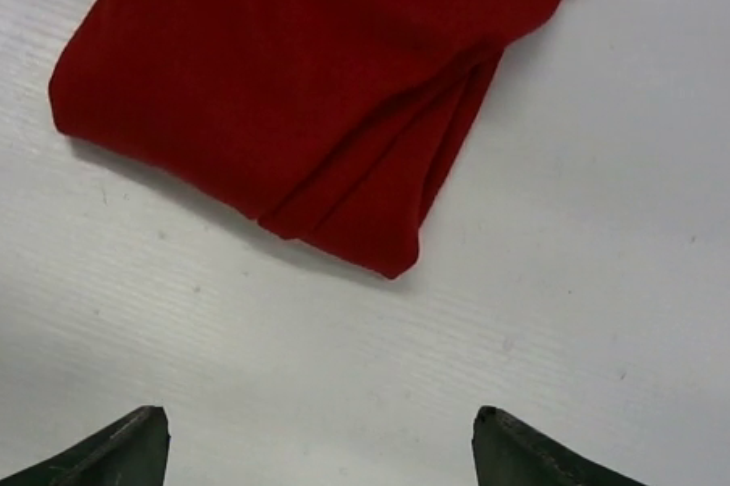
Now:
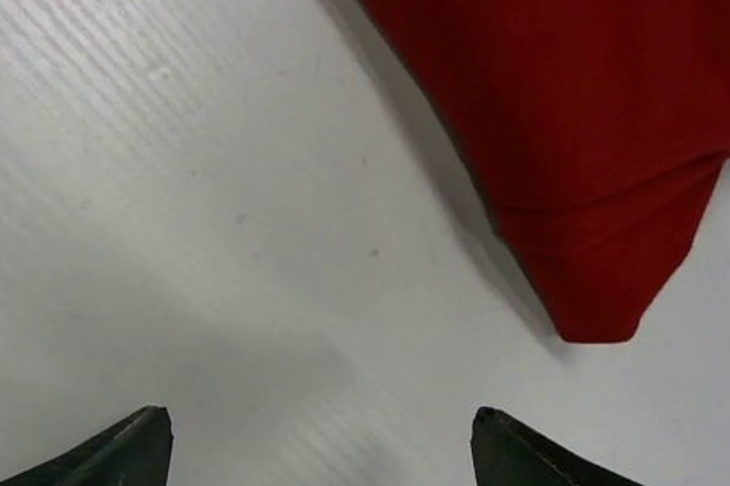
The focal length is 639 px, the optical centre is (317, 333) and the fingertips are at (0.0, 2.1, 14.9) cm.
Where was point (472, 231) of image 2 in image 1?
[270, 239]
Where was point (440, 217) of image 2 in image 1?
[237, 242]
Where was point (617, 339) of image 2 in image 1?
[413, 262]
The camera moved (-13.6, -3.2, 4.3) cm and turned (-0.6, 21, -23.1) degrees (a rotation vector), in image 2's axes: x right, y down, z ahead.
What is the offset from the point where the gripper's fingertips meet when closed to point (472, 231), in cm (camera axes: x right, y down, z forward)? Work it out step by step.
In image 1: (270, 239)
Lens distortion: small
Corrected for the turn = (270, 239) rotated by (0.6, -21, 23.1) degrees = (71, 162)
Shift in x = 71 - 472 = -401 px
Pixels from centre = 71 - 317 = -246 px
Depth = (focal length * move right - pixels from centre * move ahead) / shift = (639 * (-13.6) - (-246) * 4.3) / (-401) = (-8690.4 - (-1057.8)) / (-401) = -7632.6 / (-401) = 19.0 cm
Right of the camera = (x - centre x) * depth / focal length = (472 - 317) * 19.0 / 639 = 4.6 cm
Down from the camera = (y - centre y) * depth / focal length = (231 - 333) * 19.0 / 639 = -3.0 cm
From the fingertips = (right, down, depth) - fingertips = (4.6, -3.0, 19.0) - (0.0, 2.1, 14.9) = (4.6, -5.1, 4.1) cm
If I closed now, would that point be between the fingertips? no
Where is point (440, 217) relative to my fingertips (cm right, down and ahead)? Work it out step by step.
In image 1: (237, 242)
Lens distortion: small
Corrected for the turn = (237, 242) rotated by (0.6, -21, 23.1) degrees = (34, 148)
Shift in x = 34 - 440 = -406 px
Pixels from centre = 34 - 317 = -283 px
Depth = (focal length * move right - pixels from centre * move ahead) / shift = (639 * (-13.6) - (-283) * 4.3) / (-406) = (-8690.4 - (-1216.9)) / (-406) = -7473.5 / (-406) = 18.4 cm
Right of the camera = (x - centre x) * depth / focal length = (440 - 317) * 18.4 / 639 = 3.5 cm
Down from the camera = (y - centre y) * depth / focal length = (217 - 333) * 18.4 / 639 = -3.3 cm
From the fingertips = (right, down, depth) - fingertips = (3.5, -3.3, 18.4) - (0.0, 2.1, 14.9) = (3.5, -5.4, 3.5) cm
If I closed now, would that point be between the fingertips? no
